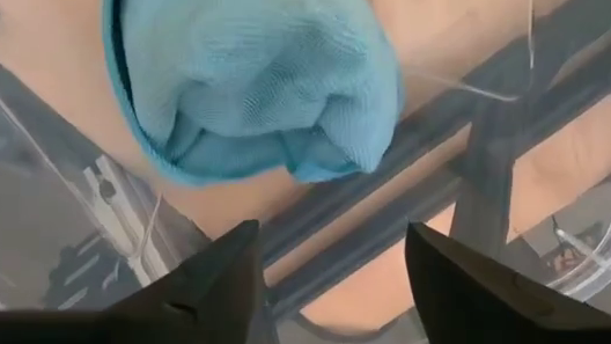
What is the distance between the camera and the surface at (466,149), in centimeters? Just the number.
26.5
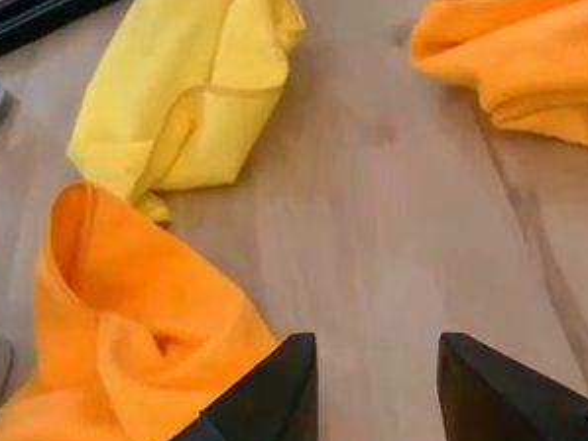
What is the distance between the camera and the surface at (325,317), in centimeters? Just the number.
33.3
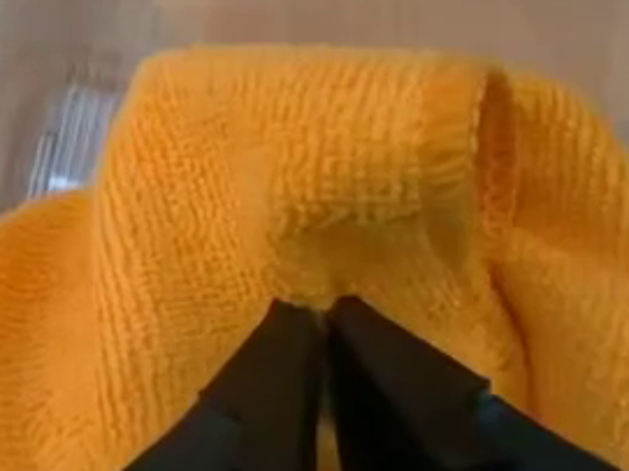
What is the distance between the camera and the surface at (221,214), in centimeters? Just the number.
10.1
